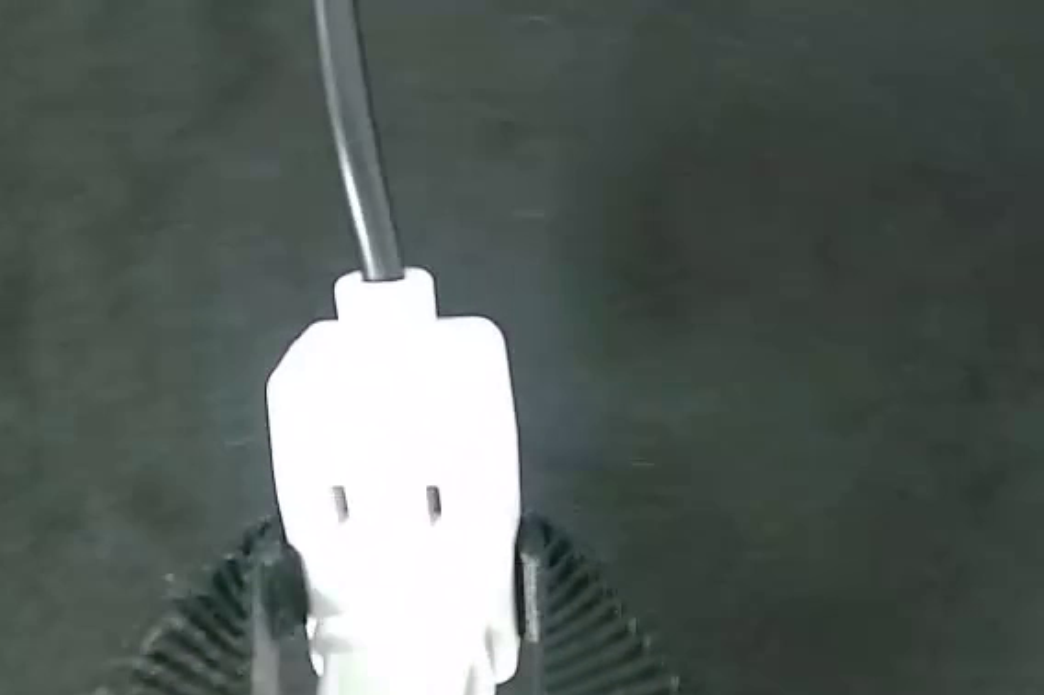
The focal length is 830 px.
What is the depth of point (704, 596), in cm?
21.8
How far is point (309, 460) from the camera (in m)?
0.12
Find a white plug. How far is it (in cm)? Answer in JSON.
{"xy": [392, 421], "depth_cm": 11.5}
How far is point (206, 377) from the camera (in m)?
0.19
